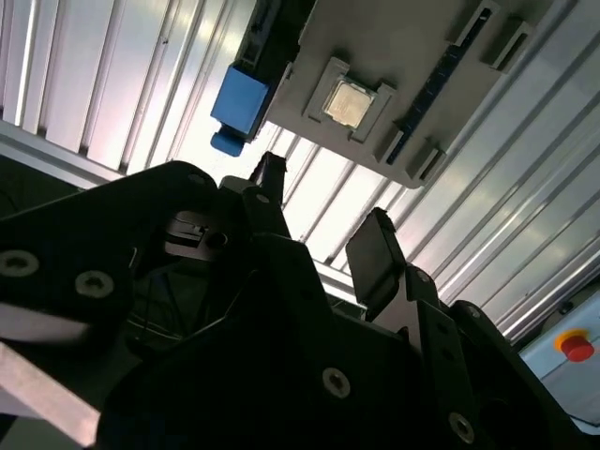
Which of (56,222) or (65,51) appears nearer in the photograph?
(56,222)

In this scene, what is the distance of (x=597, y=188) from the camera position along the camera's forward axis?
0.37 metres

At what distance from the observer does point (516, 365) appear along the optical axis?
0.332 feet

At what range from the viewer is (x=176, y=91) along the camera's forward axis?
1.093 feet

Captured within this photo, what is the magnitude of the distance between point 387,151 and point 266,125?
0.371 feet

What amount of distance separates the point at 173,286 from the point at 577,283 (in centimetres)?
131.5

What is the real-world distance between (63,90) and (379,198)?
316 mm

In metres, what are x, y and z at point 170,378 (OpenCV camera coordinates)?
(-0.022, 0.026, 0.062)

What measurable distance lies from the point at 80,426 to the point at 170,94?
1.057 ft

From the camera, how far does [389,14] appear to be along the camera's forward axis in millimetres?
290

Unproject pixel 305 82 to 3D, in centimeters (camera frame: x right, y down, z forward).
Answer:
(0.6, -11.9, 31.7)

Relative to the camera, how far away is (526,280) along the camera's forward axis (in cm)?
43.6

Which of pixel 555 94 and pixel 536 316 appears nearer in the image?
pixel 555 94

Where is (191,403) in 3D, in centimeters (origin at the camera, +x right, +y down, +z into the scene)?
(-1.7, 3.0, 6.0)

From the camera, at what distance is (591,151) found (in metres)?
0.35

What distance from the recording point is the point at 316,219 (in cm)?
39.9

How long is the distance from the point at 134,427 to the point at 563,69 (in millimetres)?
399

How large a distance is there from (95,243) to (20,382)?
26 millimetres

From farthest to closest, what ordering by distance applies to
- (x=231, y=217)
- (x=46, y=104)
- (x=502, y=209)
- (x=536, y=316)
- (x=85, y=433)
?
(x=536, y=316)
(x=502, y=209)
(x=46, y=104)
(x=231, y=217)
(x=85, y=433)

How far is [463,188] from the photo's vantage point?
0.38 meters

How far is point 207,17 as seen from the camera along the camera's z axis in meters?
0.30

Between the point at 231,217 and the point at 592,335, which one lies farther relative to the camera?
the point at 592,335

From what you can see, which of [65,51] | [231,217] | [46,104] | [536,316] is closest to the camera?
[231,217]
